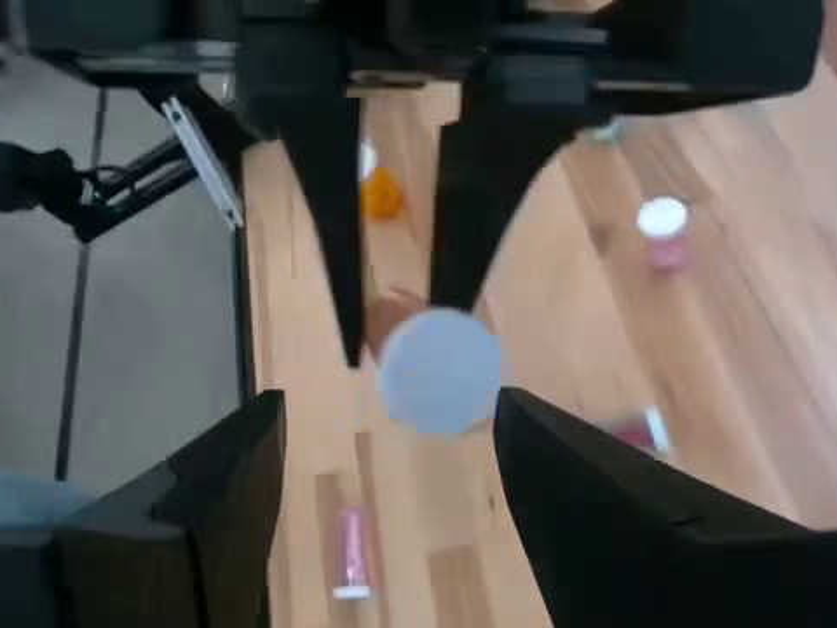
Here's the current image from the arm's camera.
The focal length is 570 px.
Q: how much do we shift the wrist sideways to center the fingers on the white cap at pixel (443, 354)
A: right by 11 millimeters
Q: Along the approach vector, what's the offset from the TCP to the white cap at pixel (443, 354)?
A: 13 millimeters
